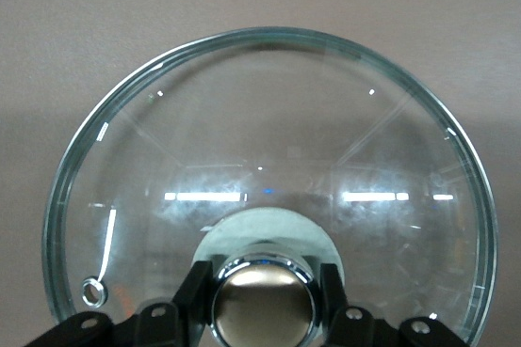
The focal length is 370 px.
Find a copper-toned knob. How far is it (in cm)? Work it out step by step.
Location: (264, 307)
Edges: (227, 277), (297, 346)
Size in pixels = √((297 − 227)² + (346 − 277)²) = 98 px
Real size ≈ 3.6 cm
Distance from the camera = focal length × real size ÷ size in pixels = 370 × 3.6 ÷ 98 = 13.6 cm
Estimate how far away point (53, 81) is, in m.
0.21
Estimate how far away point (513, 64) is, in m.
0.21
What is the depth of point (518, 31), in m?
0.21
